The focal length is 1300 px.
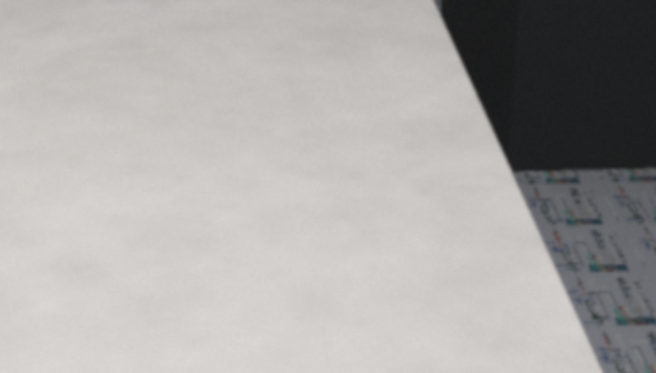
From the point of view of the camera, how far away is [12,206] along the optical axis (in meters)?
0.88

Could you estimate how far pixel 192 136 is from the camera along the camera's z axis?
0.99 metres

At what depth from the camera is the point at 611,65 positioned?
8.237 feet

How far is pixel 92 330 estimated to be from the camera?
0.75 metres
